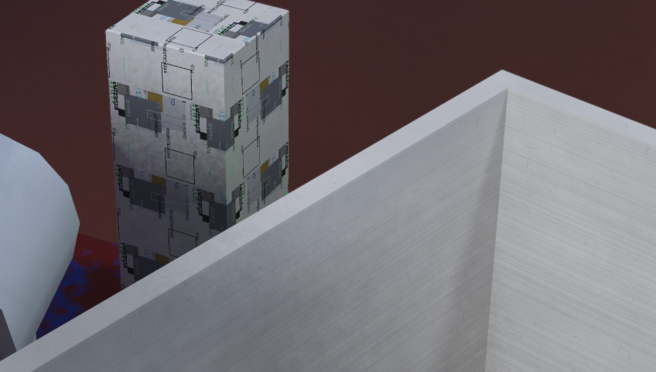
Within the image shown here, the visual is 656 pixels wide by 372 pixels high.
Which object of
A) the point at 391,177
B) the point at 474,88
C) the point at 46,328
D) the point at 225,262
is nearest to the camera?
the point at 225,262

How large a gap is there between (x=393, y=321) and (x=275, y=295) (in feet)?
0.324

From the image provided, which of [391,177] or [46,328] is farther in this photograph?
[46,328]

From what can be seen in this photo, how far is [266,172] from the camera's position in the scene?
3.024 ft

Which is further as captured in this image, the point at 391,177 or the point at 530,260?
the point at 530,260

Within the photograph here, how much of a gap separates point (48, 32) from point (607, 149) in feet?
7.655

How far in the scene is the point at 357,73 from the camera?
2.863 metres

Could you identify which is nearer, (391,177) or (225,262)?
(225,262)

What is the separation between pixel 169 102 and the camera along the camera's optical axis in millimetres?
873

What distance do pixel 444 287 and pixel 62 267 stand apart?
18.4 cm

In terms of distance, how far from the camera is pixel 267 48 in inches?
34.75

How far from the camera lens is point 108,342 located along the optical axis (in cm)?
61.1

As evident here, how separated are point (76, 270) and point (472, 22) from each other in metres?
2.088

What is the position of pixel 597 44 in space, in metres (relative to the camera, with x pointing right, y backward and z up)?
(0.484, -2.971, 0.253)

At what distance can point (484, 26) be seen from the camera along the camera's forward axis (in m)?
3.026

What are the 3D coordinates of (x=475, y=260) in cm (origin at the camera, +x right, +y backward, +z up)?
(7.2, -80.5, -3.6)

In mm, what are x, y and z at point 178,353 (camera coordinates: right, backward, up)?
(-58, -646, -65)

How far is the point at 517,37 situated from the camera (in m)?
2.990

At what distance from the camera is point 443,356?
81.6 cm

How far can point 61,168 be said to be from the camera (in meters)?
2.577

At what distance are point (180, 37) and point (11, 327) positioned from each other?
0.679ft

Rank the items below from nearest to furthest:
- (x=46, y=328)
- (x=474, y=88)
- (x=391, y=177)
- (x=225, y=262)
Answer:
(x=225, y=262) < (x=391, y=177) < (x=474, y=88) < (x=46, y=328)

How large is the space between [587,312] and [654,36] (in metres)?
2.283
